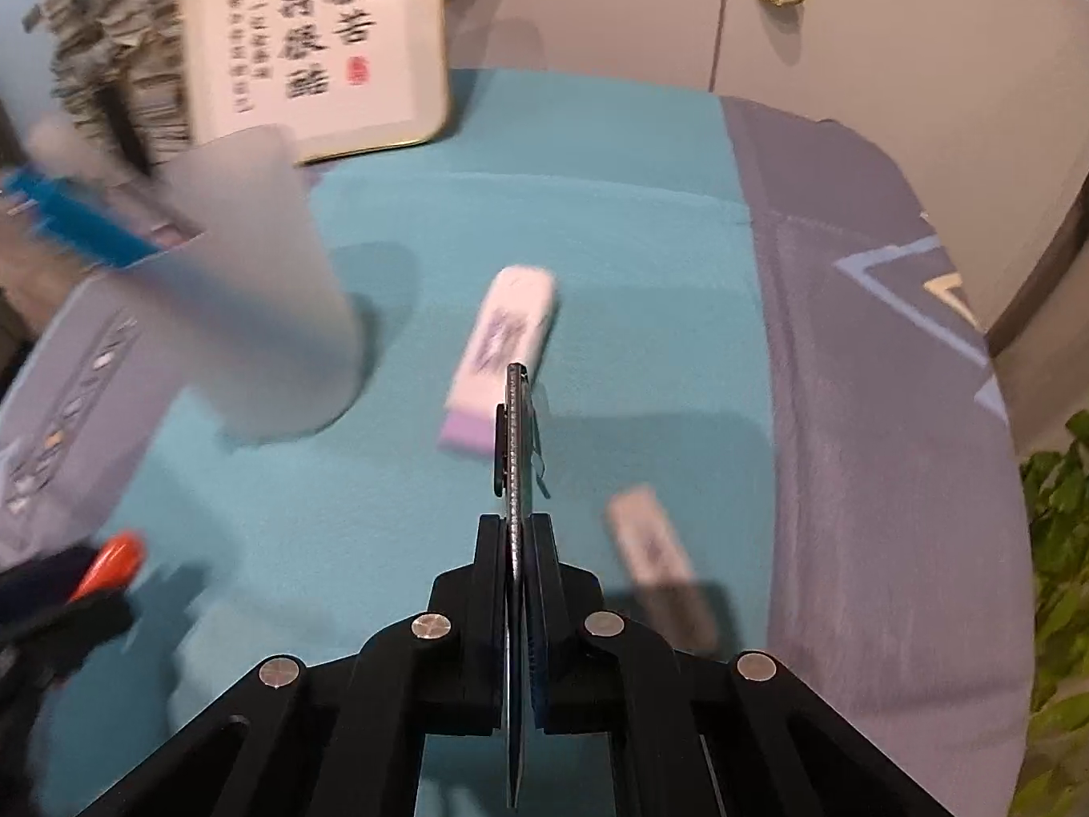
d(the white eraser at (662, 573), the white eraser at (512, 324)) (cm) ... 9.8
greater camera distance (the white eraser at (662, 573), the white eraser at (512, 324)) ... white eraser at (512, 324)
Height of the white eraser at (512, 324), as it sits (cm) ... 1.9
